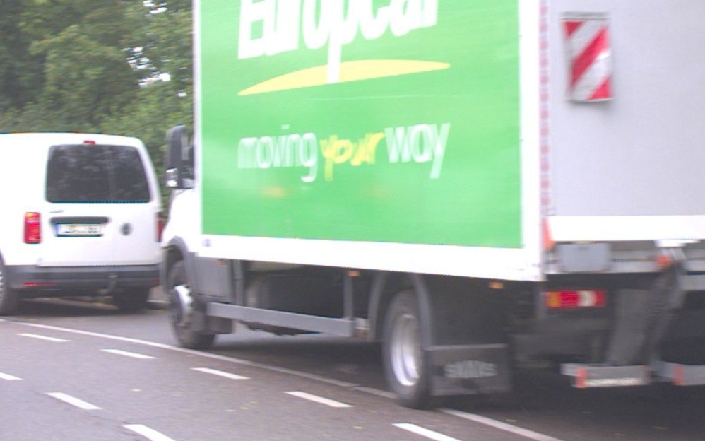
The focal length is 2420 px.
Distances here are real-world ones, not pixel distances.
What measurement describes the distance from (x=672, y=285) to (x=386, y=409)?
101 inches

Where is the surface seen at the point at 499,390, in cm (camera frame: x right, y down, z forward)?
(88, 102, 1458)

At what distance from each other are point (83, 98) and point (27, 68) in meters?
0.95

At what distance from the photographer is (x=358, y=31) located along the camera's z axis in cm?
1533

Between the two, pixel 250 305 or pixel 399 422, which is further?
pixel 250 305

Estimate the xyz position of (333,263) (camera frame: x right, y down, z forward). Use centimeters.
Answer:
(-12, 28, 1587)

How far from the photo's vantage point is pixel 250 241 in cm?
1755

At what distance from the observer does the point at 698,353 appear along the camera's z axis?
44.8 ft

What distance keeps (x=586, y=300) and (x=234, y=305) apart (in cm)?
589

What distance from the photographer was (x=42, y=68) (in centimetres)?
3297

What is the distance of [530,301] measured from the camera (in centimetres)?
1491

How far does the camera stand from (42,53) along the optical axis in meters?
33.7

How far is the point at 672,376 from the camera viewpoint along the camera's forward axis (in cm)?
1321

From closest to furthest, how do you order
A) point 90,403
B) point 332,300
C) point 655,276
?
point 655,276, point 90,403, point 332,300

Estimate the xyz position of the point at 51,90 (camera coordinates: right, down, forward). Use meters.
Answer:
(-4.13, -1.77, 33.23)

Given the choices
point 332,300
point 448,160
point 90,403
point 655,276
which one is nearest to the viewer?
point 655,276

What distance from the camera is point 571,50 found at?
12.6 m

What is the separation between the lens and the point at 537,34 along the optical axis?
1276 centimetres

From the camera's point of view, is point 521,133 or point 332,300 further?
point 332,300

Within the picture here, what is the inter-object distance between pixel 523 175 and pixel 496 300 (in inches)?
71.4

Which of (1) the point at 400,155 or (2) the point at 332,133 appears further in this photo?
(2) the point at 332,133

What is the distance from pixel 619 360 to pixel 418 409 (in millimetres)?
1941

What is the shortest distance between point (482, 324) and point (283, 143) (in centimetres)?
288
